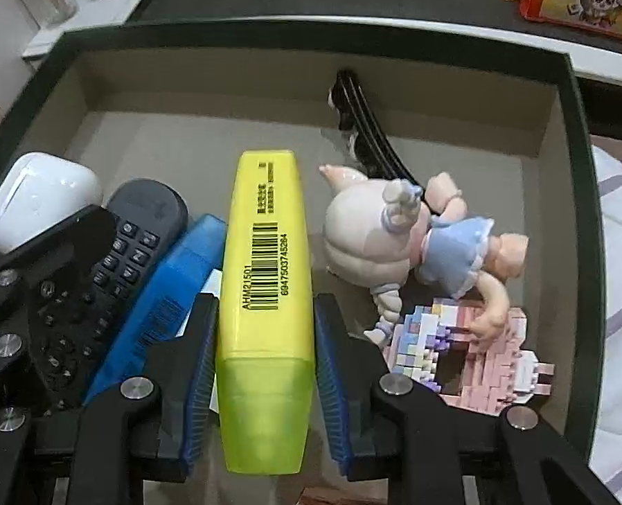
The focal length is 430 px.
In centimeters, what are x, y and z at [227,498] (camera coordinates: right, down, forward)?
(-3.0, 10.0, 14.9)

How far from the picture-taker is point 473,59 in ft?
0.556

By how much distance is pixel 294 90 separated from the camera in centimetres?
20.8

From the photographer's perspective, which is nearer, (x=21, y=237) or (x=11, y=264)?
(x=11, y=264)

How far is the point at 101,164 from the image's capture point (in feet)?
0.730

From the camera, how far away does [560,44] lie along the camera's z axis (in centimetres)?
62.9

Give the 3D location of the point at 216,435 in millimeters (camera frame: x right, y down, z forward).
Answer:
(-36, 75, 159)

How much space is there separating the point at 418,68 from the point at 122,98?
178 millimetres

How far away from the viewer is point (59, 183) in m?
0.125

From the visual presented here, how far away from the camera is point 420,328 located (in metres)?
0.145

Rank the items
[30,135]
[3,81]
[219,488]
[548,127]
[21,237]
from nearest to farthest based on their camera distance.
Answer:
1. [21,237]
2. [219,488]
3. [548,127]
4. [30,135]
5. [3,81]

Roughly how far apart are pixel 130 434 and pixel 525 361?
0.127 m

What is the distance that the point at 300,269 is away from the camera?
0.118 m

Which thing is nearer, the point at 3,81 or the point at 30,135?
the point at 30,135

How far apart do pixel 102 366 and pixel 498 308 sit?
15.4 cm

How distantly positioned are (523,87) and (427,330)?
121mm

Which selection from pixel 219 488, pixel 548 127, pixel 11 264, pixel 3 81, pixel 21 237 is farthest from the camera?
pixel 3 81

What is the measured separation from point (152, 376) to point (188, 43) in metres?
0.180

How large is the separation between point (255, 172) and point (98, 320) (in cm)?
9.7

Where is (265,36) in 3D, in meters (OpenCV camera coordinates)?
(-0.020, -0.103, 0.186)

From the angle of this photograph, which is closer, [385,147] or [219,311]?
[219,311]

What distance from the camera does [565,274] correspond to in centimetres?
14.1

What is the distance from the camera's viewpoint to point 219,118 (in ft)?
0.738
